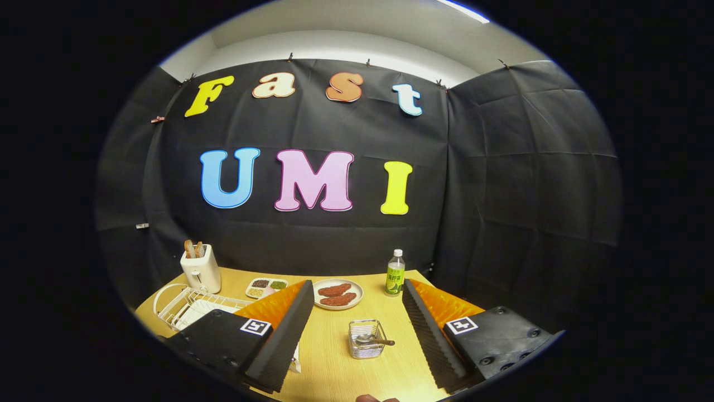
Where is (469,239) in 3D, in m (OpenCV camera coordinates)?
(0.572, 0.189, 0.834)

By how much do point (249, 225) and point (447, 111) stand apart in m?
1.341

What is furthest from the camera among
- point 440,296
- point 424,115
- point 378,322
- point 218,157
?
point 424,115

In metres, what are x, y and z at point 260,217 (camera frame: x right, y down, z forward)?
(-0.435, 0.044, 0.702)

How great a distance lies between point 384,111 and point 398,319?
3.350ft

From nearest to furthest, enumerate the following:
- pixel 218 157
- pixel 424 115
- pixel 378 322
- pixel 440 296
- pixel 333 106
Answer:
pixel 440 296, pixel 378 322, pixel 218 157, pixel 333 106, pixel 424 115

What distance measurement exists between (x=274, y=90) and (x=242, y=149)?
37.4 cm

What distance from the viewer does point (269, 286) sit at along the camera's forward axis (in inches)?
21.97

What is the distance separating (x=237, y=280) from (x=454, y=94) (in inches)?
65.34

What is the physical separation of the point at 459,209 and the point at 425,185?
0.814 feet

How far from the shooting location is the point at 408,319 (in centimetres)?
45.1

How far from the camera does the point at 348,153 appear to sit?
783 millimetres

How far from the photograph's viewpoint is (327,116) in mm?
730

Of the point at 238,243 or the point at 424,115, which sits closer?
the point at 238,243

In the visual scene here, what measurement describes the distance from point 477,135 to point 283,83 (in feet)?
3.470

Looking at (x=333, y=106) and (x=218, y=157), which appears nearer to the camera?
(x=218, y=157)

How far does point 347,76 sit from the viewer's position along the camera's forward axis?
0.713 metres

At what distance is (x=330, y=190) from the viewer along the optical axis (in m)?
0.779

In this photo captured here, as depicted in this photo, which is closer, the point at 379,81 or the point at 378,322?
the point at 378,322

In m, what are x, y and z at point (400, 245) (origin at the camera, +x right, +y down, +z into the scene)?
(0.202, 0.222, 0.928)

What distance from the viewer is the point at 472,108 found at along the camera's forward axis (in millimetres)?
759

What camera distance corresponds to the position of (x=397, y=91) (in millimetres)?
810

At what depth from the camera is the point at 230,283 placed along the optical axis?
534 mm
